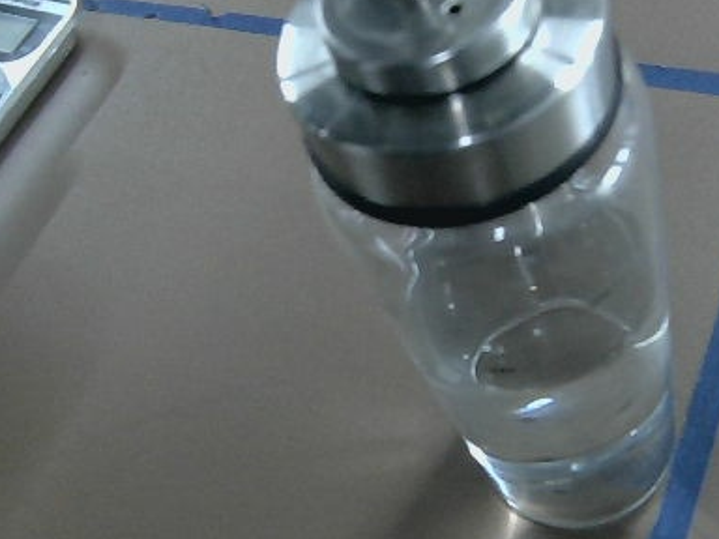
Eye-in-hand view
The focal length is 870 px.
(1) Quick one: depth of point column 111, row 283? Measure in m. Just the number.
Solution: 0.353
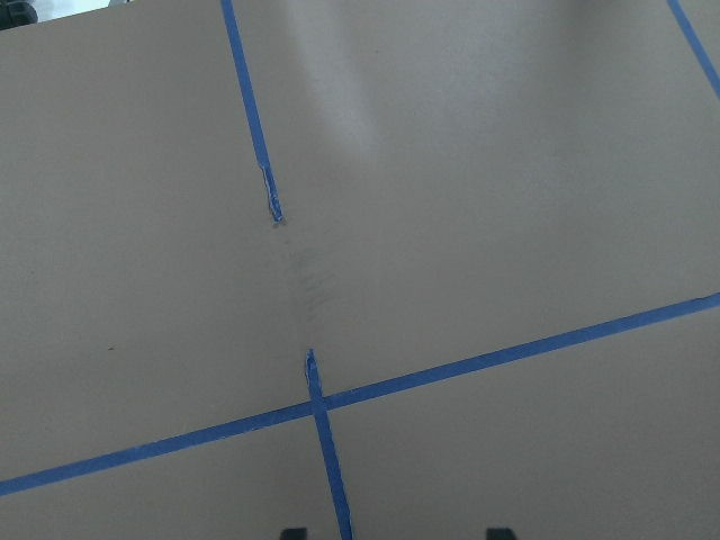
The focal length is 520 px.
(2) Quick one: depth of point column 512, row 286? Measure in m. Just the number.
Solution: 0.408
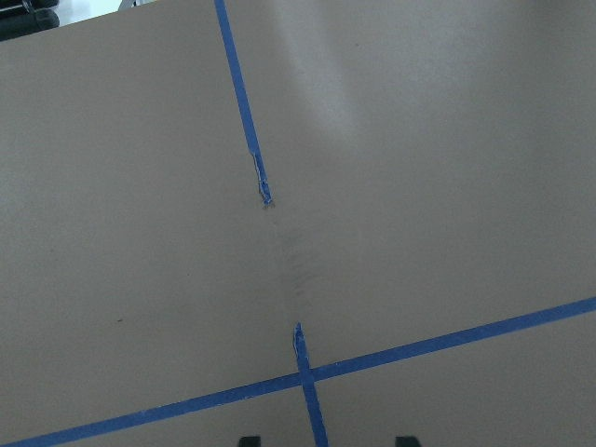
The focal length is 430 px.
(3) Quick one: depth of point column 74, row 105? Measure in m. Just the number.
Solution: 0.436
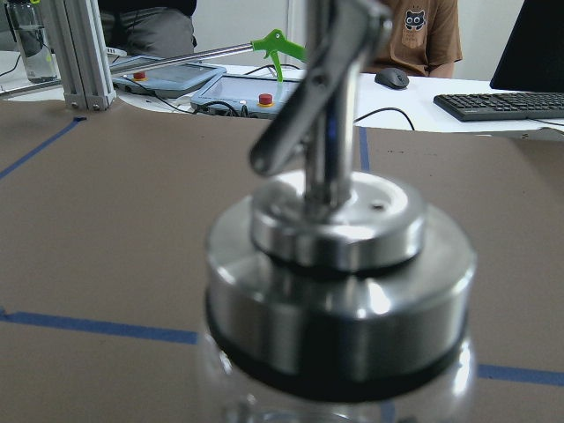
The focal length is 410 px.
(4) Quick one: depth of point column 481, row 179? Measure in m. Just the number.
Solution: 0.478
